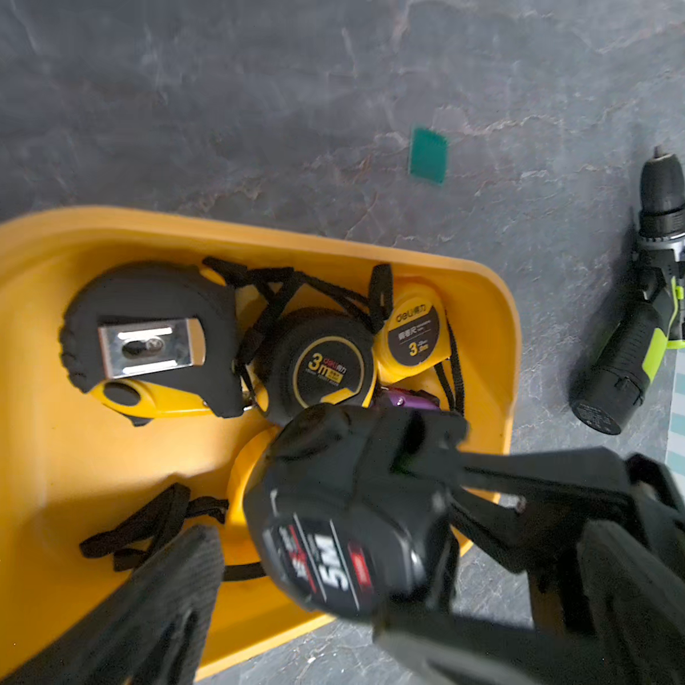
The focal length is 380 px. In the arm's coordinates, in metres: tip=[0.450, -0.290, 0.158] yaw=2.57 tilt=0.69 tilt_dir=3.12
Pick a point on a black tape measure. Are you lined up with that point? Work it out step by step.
Black tape measure: at (334, 522)
Going straight down, the gripper lands at: (358, 516)
Gap right in the image: about -0.005 m
Gap up in the image: about -0.004 m
Image right, in the arm's axes = (cos(yaw), sin(yaw)) = (cos(2.57), sin(2.57)) = (-0.841, 0.541)
Image up, in the arm's axes = (-sin(yaw), cos(yaw)) = (-0.541, -0.841)
Move = gap right * image right + gap up * image up = -0.005 * (-0.841, 0.541) + (-0.004) * (-0.541, -0.841) = (0.006, 0.001) m
Goal = tip + move = (0.450, -0.290) + (0.006, 0.001) = (0.456, -0.289) m
Distance to move = sqrt(0.006^2 + 0.001^2) = 0.006 m
Lined up (within 0.02 m)? 0.006 < 0.02, so yes
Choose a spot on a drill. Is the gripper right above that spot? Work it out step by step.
Drill: at (654, 309)
Going straight down, the gripper lands at: (358, 516)
Gap right in the image: about 0.374 m
Gap up in the image: about 0.036 m
Image right, in the arm's axes = (cos(yaw), sin(yaw)) = (cos(2.57), sin(2.57)) = (-0.841, 0.541)
Image up, in the arm's axes = (-sin(yaw), cos(yaw)) = (-0.541, -0.841)
Move = gap right * image right + gap up * image up = 0.374 * (-0.841, 0.541) + 0.036 * (-0.541, -0.841) = (-0.334, 0.172) m
Goal = tip + move = (0.450, -0.290) + (-0.334, 0.172) = (0.116, -0.118) m
Distance to move = sqrt((-0.334)^2 + 0.172^2) = 0.376 m
Lined up (within 0.02 m)? 0.376 >= 0.02, so no
